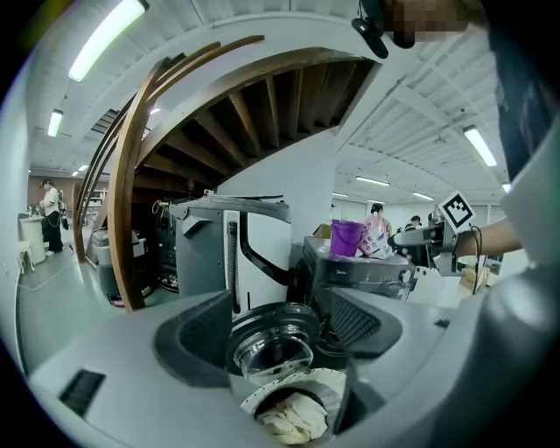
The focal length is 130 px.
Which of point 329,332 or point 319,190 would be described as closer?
point 329,332

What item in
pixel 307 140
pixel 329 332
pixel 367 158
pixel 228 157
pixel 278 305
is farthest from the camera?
pixel 367 158

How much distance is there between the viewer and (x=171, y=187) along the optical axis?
1.23m

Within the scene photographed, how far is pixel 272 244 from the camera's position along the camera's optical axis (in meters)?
0.66

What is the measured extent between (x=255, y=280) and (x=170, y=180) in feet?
4.75

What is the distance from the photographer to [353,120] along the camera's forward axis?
129.6 cm

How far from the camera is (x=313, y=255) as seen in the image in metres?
0.63

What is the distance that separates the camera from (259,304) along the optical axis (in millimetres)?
658

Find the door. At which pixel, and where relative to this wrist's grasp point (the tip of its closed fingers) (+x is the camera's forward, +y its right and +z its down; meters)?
(272, 346), offset (0.245, -0.031, 0.353)

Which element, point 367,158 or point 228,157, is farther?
point 367,158

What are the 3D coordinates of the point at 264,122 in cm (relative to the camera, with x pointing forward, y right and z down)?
(112.8, -14.8, -104.6)

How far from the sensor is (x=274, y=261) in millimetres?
675

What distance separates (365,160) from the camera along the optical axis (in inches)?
104.16

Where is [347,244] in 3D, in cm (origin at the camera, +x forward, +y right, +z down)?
(57.1, 31.9, 8.6)

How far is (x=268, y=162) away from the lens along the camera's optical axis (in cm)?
176.4

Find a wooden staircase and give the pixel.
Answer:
[132,193]

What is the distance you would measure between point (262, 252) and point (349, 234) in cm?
42.6

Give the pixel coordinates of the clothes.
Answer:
(293,419)

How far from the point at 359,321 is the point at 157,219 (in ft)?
5.62

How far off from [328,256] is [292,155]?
65.43 inches
